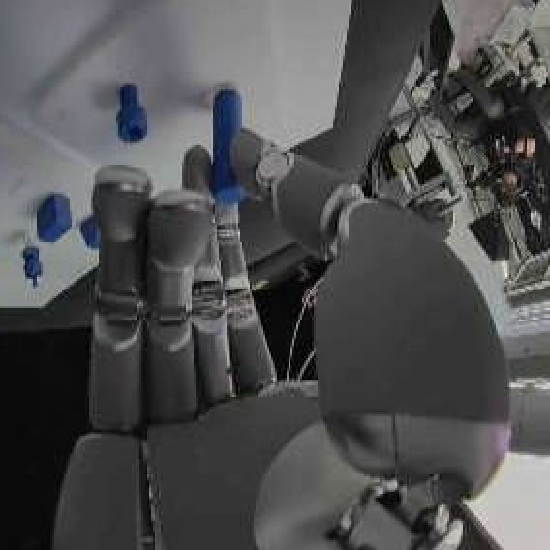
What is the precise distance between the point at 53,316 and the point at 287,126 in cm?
42.0

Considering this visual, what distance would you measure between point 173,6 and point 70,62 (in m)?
0.05

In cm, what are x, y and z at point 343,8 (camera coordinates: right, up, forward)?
(4.1, 12.5, 11.7)

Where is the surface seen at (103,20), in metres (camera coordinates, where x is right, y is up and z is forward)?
(-0.068, 0.077, 0.067)

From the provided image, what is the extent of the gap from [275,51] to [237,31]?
3.1 centimetres

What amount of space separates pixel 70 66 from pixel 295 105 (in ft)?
0.51

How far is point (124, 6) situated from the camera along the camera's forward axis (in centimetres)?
6.8

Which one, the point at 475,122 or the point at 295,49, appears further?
the point at 475,122

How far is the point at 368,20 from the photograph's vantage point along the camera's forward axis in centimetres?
13.1

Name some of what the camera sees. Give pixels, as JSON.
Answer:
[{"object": "blue peg", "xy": [225, 144]}, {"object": "board", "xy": [14, 10]}]

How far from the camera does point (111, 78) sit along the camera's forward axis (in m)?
0.09

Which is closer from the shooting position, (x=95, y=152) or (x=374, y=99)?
(x=95, y=152)

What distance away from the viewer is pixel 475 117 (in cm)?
190.4

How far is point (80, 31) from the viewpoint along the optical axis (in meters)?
0.07

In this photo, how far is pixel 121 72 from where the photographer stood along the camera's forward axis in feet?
0.30

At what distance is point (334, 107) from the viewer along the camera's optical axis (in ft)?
0.70

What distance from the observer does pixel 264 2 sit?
0.10 metres

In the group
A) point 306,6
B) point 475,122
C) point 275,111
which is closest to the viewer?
point 306,6
